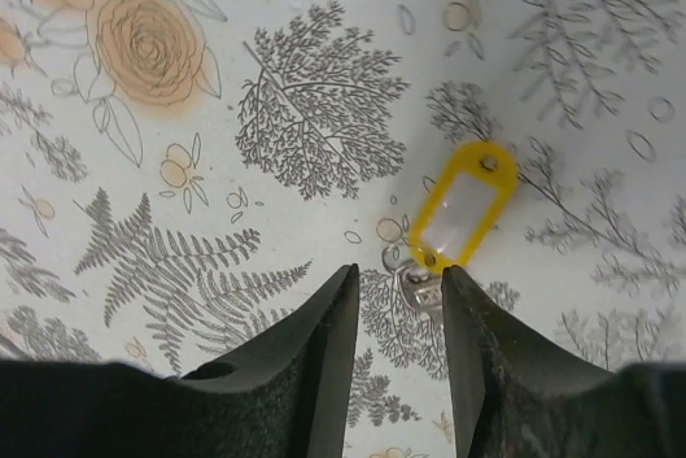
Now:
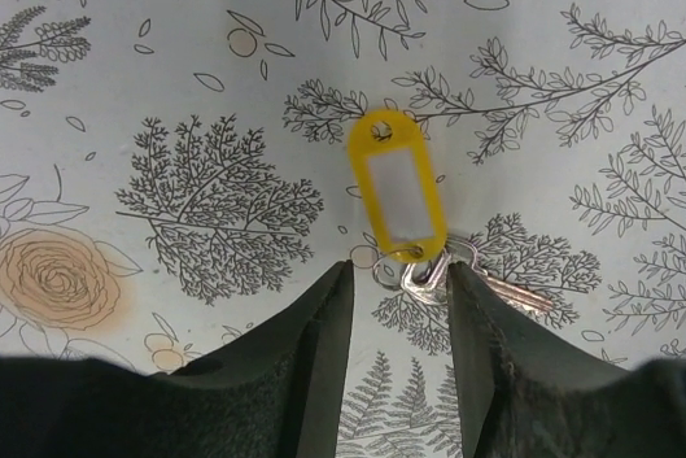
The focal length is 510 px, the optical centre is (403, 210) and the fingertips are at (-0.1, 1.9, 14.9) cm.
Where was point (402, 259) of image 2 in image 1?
[415, 255]
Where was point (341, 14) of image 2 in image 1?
[541, 64]
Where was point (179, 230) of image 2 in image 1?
[277, 96]
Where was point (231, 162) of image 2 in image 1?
[363, 86]
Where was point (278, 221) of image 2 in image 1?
[354, 154]
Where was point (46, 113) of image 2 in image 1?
out of view
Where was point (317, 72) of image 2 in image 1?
[485, 84]
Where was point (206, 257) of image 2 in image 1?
[277, 132]
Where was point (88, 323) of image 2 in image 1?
[139, 97]
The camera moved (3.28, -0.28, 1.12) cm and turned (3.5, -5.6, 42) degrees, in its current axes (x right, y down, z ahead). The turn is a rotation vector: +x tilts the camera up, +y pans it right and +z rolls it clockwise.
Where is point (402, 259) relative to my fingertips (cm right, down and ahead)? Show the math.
Same point in image 1: (415, 255)
Lens distortion: small
Without the rotation = (415, 255) rotated by (-3.5, 5.6, -42) degrees = (500, 247)
Shift in x = 500 - 402 = 98 px
Pixels from centre = 500 - 403 = 97 px
Depth = (focal length * move right - pixels from centre * move ahead) / shift = (510 * 3.28 - 97 * 1.12) / 98 = (1672.8 - 108.64) / 98 = 1564.16 / 98 = 16.0 cm
Right of the camera = (x - centre x) * depth / focal length = (402 - 403) * 16.0 / 510 = 0.0 cm
Down from the camera = (y - centre y) * depth / focal length = (259 - 210) * 16.0 / 510 = 1.5 cm
Offset = (right, down, depth) - fingertips = (0.0, 1.5, 16.0) - (-0.1, 1.9, 14.9) = (0.1, -0.4, 1.1) cm
Between the fingers? maybe
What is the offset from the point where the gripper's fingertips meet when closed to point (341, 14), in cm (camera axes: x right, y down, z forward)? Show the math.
Same point in image 1: (541, 64)
Lens distortion: small
Without the rotation = (541, 64) rotated by (-3.5, 5.6, -42) degrees = (464, 20)
Shift in x = 464 - 341 = 123 px
Pixels from centre = 464 - 403 = 61 px
Depth = (focal length * move right - pixels from centre * move ahead) / shift = (510 * 3.28 - 61 * 1.12) / 123 = (1672.8 - 68.32) / 123 = 1604.48 / 123 = 13.0 cm
Right of the camera = (x - centre x) * depth / focal length = (341 - 403) * 13.0 / 510 = -1.6 cm
Down from the camera = (y - centre y) * depth / focal length = (14 - 210) * 13.0 / 510 = -5.0 cm
Offset = (right, down, depth) - fingertips = (-1.6, -5.0, 13.0) - (-0.1, 1.9, 14.9) = (-1.5, -6.9, -1.9) cm
Between the fingers? no
